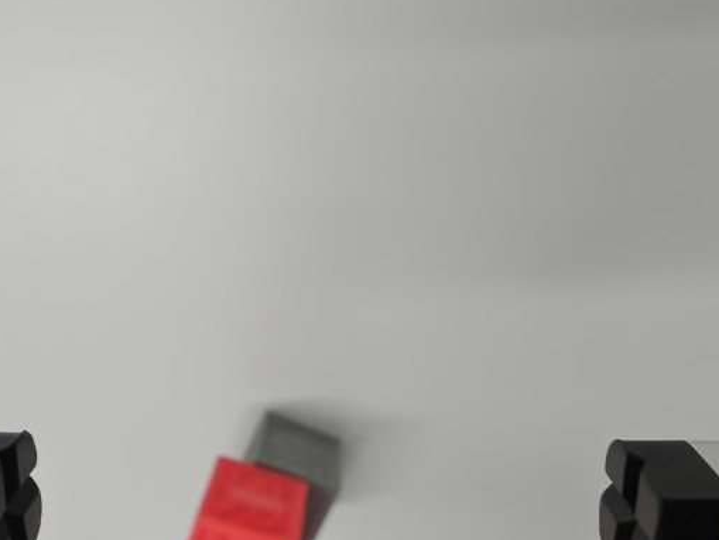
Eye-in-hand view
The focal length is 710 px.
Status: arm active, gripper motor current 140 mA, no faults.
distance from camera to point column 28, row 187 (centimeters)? 40.6
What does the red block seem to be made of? It looks like plastic.
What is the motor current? 140 mA
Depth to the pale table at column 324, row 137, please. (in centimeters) 39.9
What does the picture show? A red block and a grey block sit together on a plain pale grey surface, with black gripper fingers at the lower left and right edges.
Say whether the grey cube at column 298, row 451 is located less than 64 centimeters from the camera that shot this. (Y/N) Y
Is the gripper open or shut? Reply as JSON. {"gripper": "open"}
